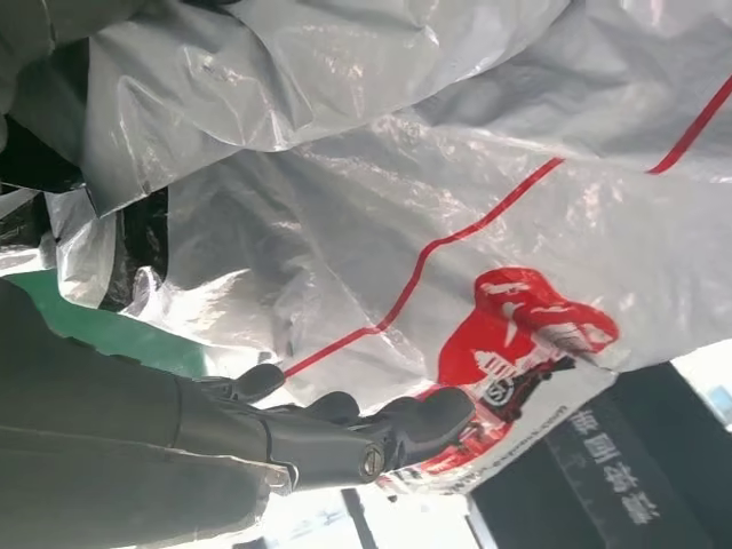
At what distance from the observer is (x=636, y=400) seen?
0.28 meters

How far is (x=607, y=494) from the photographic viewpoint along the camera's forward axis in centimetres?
25.4

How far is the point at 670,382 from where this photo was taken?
28.3 cm

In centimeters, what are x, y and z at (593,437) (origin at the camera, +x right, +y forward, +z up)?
(12.1, 26.9, -8.8)

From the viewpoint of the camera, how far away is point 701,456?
26.2 centimetres

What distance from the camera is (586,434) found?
0.27 meters

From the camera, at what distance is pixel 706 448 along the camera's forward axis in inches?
10.37

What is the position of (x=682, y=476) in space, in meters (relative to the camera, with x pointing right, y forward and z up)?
(0.161, 0.257, -0.103)

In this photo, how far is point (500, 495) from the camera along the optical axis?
0.842 feet

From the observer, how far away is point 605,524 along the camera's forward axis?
24.7 centimetres

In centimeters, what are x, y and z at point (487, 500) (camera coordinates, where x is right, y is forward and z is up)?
(6.2, 25.6, -11.7)

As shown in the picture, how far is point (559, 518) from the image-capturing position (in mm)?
249
